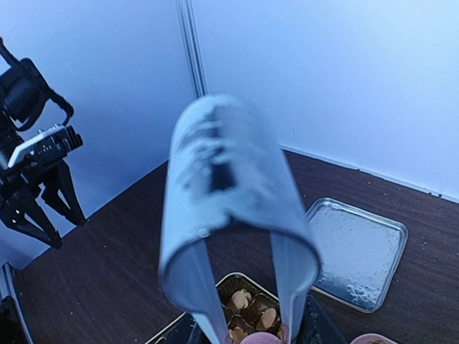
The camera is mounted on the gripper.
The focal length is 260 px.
Question: Quick check: fingertips to the pink tray at (361, 343), along the approach axis, how far?
Answer: The gripper's remaining advance to be level with the pink tray at (361, 343) is 9.0cm.

Question: I need to point straight at the pink tray at (361, 343). How much left/right, how much up/down?
Answer: The end effector points straight at the pink tray at (361, 343) after shifting 14.0cm right and 22.7cm down.

